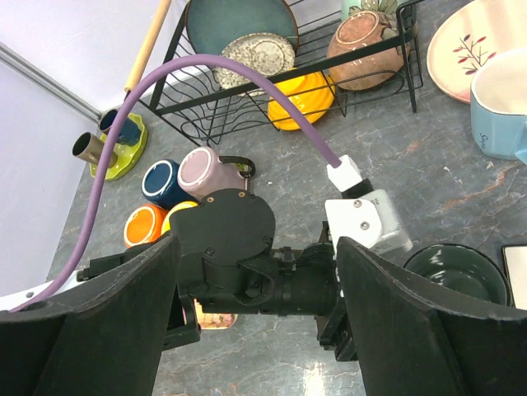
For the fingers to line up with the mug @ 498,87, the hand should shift 0.254 meters right.
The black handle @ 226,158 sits 0.382 meters from the gripper's fingertips.
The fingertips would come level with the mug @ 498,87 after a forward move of 0.226 meters.
